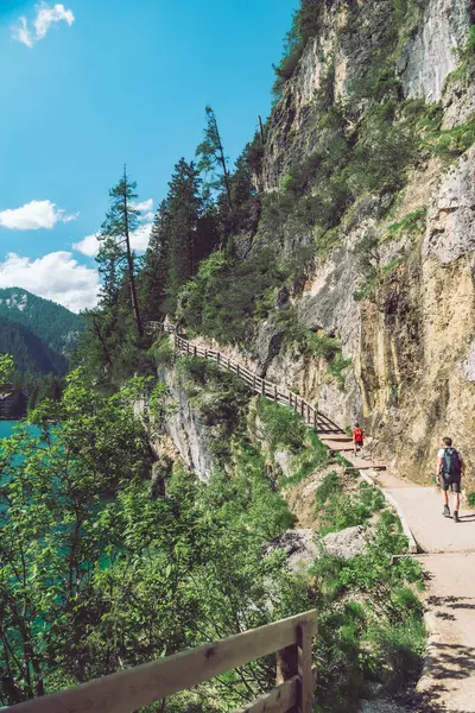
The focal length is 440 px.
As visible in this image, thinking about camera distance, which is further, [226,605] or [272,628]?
[226,605]

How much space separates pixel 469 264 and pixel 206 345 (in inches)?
904

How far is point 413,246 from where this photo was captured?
48.3 feet

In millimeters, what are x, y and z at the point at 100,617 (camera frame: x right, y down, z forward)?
(-1941, 3688, 6250)

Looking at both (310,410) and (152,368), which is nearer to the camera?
(310,410)

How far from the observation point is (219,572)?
6125 mm

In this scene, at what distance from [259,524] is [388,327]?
7.66m

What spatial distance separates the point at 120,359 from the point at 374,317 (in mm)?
27689

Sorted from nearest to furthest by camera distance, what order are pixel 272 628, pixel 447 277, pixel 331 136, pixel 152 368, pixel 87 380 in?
pixel 272 628, pixel 87 380, pixel 447 277, pixel 331 136, pixel 152 368

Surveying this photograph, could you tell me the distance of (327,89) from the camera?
32.2m

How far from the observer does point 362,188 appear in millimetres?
22203

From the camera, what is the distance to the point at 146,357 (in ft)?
119

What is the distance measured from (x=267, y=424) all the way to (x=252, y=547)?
41.9 ft

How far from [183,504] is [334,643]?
2807mm

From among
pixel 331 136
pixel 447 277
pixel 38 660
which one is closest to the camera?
pixel 38 660

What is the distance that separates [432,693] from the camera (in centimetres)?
425

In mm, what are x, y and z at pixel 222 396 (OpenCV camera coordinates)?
(-800, 2143, 23797)

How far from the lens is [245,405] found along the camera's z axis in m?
23.2

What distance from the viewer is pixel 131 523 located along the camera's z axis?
6.27 m

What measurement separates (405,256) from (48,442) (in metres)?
12.4

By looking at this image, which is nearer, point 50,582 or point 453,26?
point 50,582

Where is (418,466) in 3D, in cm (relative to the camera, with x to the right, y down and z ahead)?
(508, 308, 1239)

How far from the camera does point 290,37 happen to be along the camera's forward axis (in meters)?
40.8
